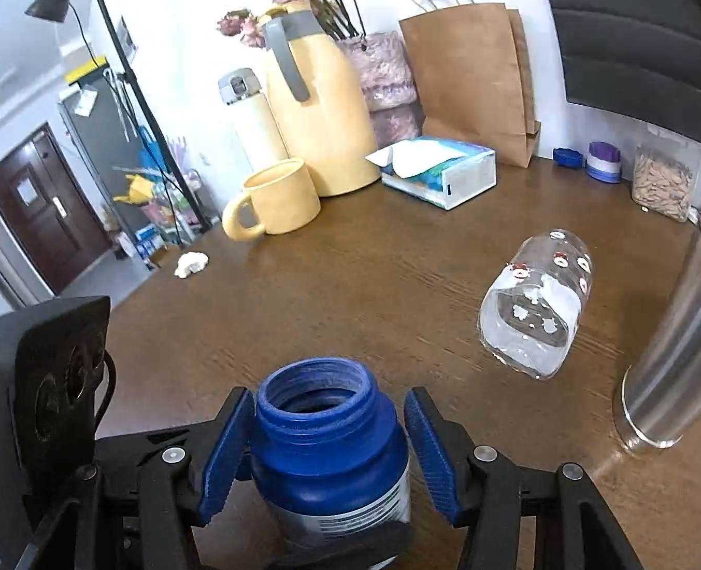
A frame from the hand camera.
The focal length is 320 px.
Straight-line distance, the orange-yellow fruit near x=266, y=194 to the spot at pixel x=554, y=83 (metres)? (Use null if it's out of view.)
null

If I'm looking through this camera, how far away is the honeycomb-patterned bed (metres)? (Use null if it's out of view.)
null

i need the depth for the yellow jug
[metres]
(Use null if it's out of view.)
0.375 m.

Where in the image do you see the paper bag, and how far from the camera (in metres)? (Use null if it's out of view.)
x=474, y=81, 0.385 m

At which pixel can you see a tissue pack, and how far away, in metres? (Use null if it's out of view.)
x=438, y=169, 0.328 m

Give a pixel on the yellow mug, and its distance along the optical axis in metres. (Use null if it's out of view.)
x=277, y=200, 0.387 m

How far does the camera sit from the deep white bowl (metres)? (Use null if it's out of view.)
null

